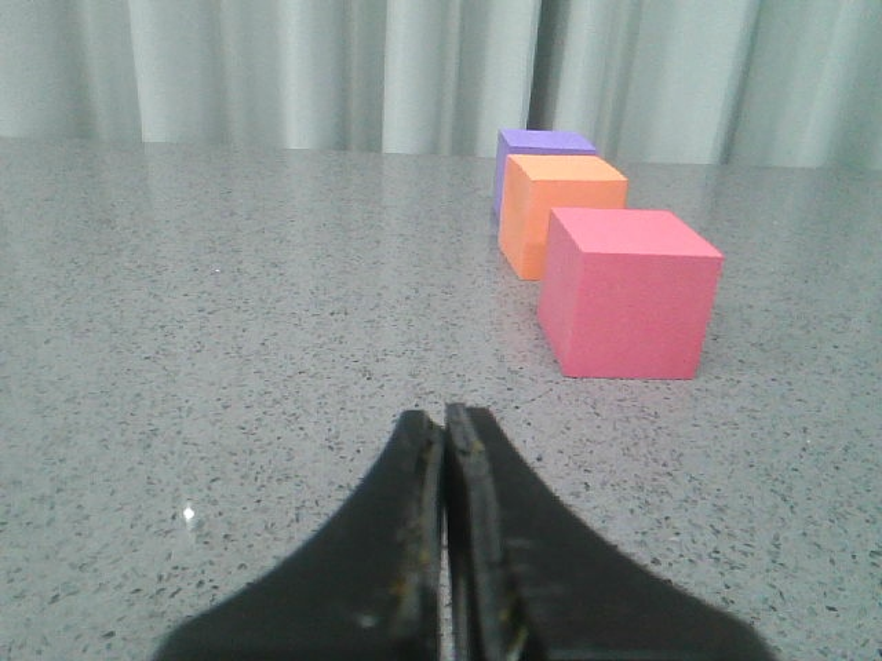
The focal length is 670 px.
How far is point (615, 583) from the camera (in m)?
0.07
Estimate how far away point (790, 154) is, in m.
0.75
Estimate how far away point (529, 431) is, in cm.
26.4
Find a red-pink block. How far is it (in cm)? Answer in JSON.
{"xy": [629, 285], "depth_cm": 28.6}
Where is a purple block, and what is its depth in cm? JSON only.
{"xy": [516, 141], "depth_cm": 48.2}
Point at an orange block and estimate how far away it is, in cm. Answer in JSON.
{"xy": [543, 182], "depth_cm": 37.9}
